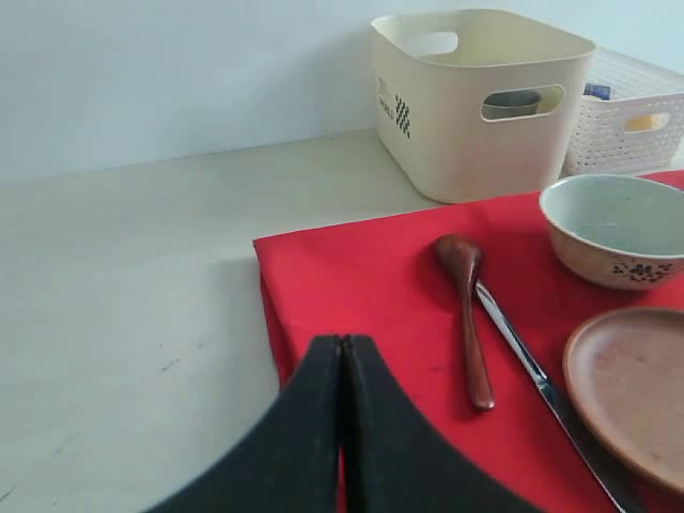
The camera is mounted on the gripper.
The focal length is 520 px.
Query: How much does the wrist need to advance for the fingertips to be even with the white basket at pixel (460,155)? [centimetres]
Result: 39.2 cm.
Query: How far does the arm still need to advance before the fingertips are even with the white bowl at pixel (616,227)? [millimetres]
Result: 329 mm.
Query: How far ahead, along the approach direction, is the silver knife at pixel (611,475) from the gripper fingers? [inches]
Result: 4.8 in.
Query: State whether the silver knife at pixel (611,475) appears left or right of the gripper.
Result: Right.
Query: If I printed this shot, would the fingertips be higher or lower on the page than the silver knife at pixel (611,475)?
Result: Higher.
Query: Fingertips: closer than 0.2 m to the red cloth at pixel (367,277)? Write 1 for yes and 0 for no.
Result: 0
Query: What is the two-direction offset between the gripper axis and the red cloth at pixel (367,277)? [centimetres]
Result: 2.0 cm to the right, then 11.3 cm down.
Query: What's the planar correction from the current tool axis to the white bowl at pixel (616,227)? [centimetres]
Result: 23.6 cm to the right, then 8.4 cm down.
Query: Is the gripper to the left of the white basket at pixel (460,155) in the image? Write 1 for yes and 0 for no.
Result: 1
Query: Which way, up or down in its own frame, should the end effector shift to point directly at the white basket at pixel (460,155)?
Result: Down.
